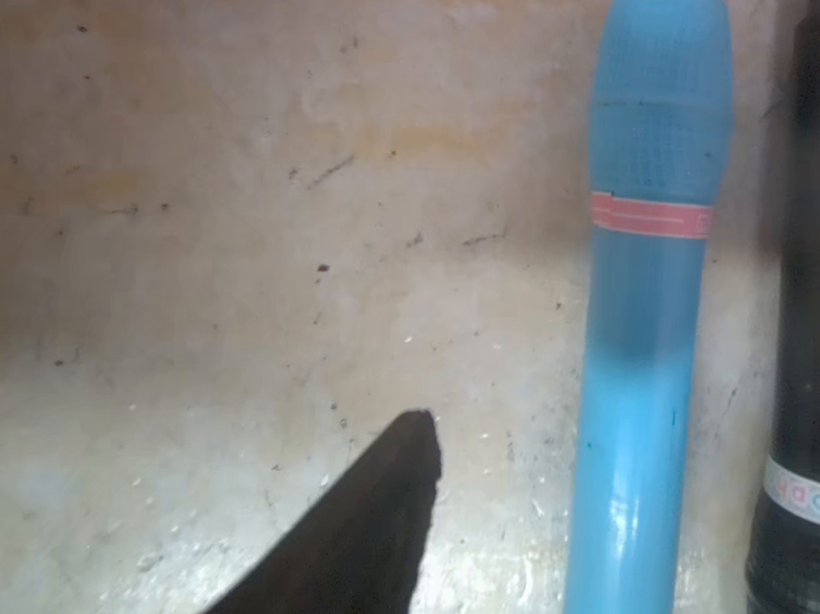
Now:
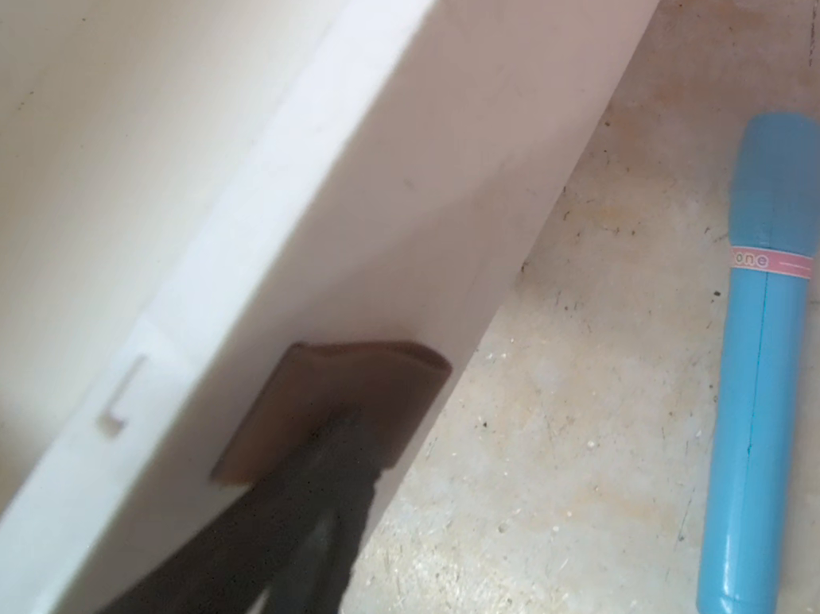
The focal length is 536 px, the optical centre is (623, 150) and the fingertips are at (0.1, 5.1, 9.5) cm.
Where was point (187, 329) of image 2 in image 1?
out of view
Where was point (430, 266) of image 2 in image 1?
out of view
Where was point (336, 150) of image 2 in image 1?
out of view
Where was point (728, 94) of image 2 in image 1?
out of view
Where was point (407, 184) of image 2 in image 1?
out of view
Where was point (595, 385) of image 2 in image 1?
[138, 467]
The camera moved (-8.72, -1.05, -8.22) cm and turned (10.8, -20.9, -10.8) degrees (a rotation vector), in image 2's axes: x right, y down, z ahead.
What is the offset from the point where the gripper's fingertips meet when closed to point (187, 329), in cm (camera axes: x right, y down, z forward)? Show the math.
Same point in image 1: out of view, so can't triangulate
Depth by eye ≈ 7.5 cm
Right of the camera = (x - centre x) * depth / focal length = (187 - 623) * 7.5 / 536 = -6.1 cm
Down from the camera = (y - centre y) * depth / focal length = (329 - 150) * 7.5 / 536 = 2.5 cm
From the fingertips = (right, down, depth) - fingertips = (-6.1, 2.5, 7.5) - (0.1, 5.1, 9.5) = (-6.2, -2.6, -2.0) cm
Is that point where the fingertips would close? no
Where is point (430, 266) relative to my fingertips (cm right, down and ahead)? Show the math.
Same point in image 1: out of view, so can't triangulate
Depth by eye ≈ 11.2 cm
Right of the camera = (x - centre x) * depth / focal length = (430 - 623) * 11.2 / 536 = -4.0 cm
Down from the camera = (y - centre y) * depth / focal length = (266 - 150) * 11.2 / 536 = 2.4 cm
From the fingertips = (right, down, depth) - fingertips = (-4.0, 2.4, 11.2) - (0.1, 5.1, 9.5) = (-4.1, -2.7, 1.7) cm
Is that point where the fingertips would close? no
